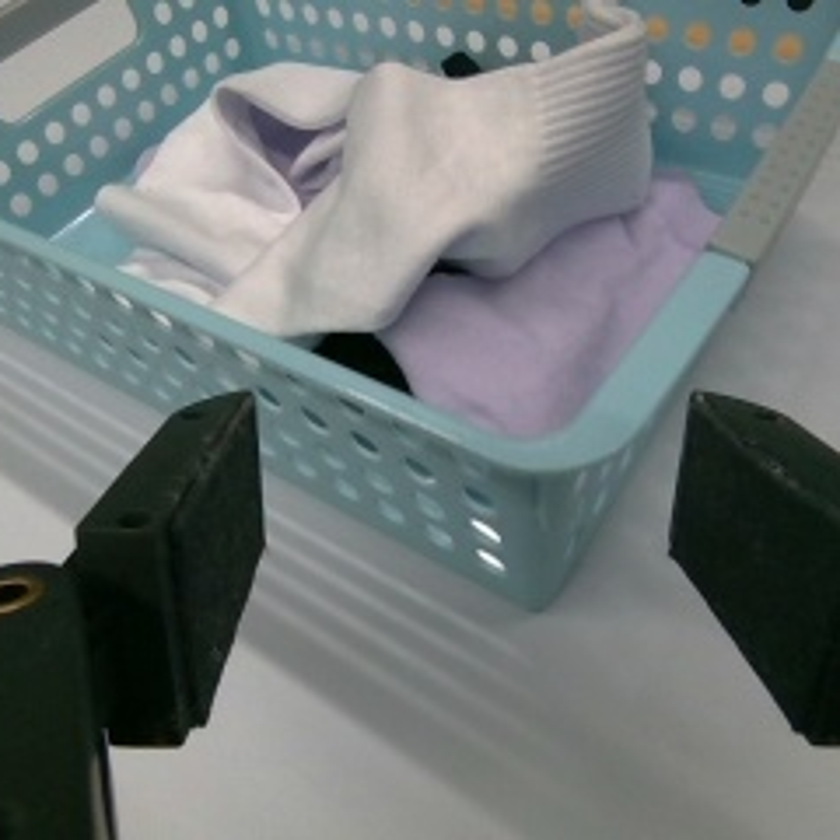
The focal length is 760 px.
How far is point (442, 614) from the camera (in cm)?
20.5
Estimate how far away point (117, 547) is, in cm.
6.9
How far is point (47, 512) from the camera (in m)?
0.246
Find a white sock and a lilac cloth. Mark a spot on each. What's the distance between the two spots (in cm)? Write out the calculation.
White sock: pixel (498, 155), depth ≈ 21.5 cm
Lilac cloth: pixel (509, 344), depth ≈ 22.1 cm
Difference across the image ≈ 5.3 cm
Depth difference = 22.1 - 21.5 = 0.6 cm
Total distance = √(difference across the image² + depth difference²) = √(5.3² + 0.6²) = 5.3 cm
